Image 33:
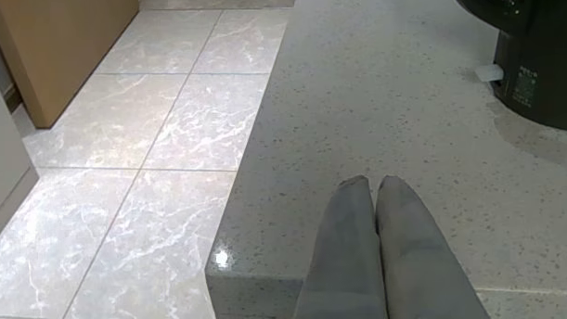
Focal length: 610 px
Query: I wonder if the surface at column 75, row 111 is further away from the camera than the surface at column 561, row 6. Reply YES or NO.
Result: YES
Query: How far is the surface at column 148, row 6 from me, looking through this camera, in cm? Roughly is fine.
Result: 236cm
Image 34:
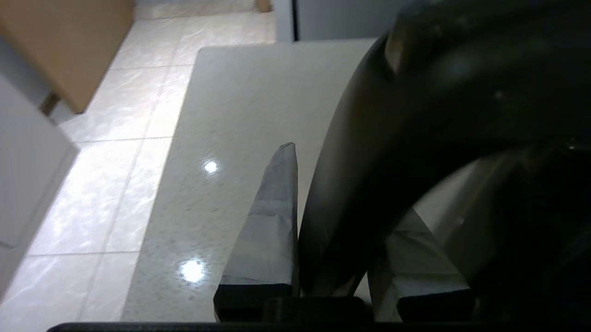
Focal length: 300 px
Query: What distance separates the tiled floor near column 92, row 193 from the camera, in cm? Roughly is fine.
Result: 112cm
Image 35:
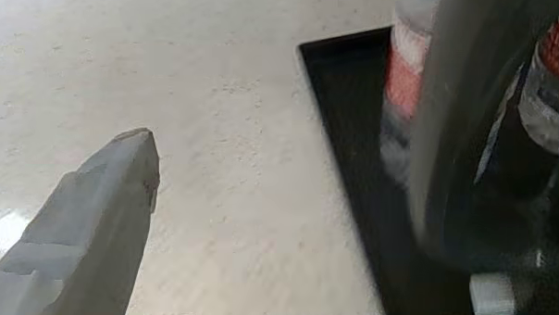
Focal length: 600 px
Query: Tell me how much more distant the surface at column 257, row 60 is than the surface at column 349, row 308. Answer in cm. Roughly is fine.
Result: 13cm
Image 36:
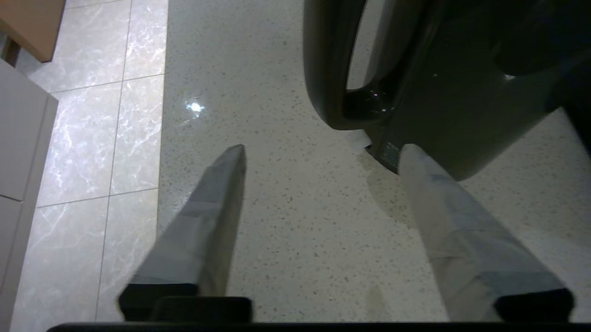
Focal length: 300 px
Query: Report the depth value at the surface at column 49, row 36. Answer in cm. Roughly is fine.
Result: 131cm
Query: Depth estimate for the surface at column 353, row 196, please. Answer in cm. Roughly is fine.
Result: 26cm
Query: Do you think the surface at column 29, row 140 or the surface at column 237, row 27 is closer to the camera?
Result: the surface at column 237, row 27
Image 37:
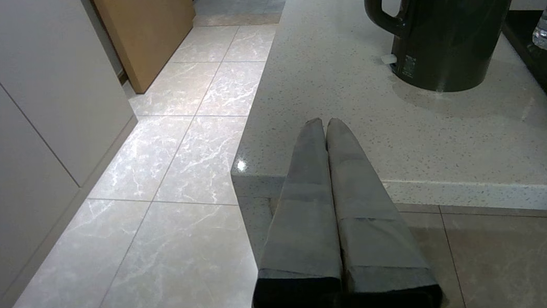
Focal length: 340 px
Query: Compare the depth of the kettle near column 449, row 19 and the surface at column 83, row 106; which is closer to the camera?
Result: the kettle near column 449, row 19
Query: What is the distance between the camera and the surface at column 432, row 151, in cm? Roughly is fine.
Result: 33cm
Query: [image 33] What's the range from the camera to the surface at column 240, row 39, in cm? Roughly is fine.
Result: 210cm
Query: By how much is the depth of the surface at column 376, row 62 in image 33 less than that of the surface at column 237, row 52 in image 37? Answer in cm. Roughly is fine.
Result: 144cm
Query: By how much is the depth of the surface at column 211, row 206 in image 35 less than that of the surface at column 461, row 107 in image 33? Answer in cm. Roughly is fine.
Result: 6cm
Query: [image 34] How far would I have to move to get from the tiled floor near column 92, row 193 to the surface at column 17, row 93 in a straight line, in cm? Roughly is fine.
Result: 42cm
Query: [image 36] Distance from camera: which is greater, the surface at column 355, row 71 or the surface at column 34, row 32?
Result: the surface at column 34, row 32
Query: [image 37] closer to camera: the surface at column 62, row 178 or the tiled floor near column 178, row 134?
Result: the surface at column 62, row 178
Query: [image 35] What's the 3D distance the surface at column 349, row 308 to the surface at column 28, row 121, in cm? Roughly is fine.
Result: 26cm
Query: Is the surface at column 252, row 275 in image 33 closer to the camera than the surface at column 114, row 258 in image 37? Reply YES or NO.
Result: YES
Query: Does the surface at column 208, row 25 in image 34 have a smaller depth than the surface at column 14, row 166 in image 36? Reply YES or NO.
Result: NO
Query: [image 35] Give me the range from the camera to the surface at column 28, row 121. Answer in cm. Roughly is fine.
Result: 43cm
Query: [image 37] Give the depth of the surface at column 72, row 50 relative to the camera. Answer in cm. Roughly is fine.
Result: 128cm
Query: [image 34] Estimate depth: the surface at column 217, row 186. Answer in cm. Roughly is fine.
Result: 32cm
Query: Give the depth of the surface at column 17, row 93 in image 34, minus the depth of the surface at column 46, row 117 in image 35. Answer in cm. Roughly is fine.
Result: 61cm
